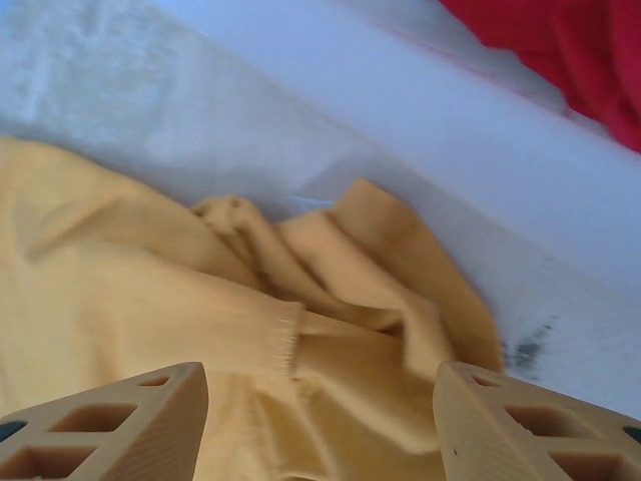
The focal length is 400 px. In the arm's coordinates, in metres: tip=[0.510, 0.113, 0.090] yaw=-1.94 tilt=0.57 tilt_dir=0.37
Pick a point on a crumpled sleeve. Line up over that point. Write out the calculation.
Crumpled sleeve: at (352, 291)
Going straight down, the gripper lands at: (380, 325)
Gap right in the picture: about -0.009 m
Gap up in the picture: about 0.013 m
Picture right, in the arm's axes = (cos(yaw), sin(yaw)) = (cos(-1.94), sin(-1.94)) = (-0.361, -0.933)
Picture up, in the arm's axes = (-sin(yaw), cos(yaw)) = (0.933, -0.361)
Move = gap right * picture right + gap up * picture up = -0.009 * (-0.361, -0.933) + 0.013 * (0.933, -0.361) = (0.015, 0.004) m
New position = tip + move = (0.510, 0.113) + (0.015, 0.004) = (0.525, 0.117) m
Distance to move = sqrt(0.015^2 + 0.004^2) = 0.016 m
Lined up to begin with (within 0.02 m)? 0.016 < 0.02, so yes
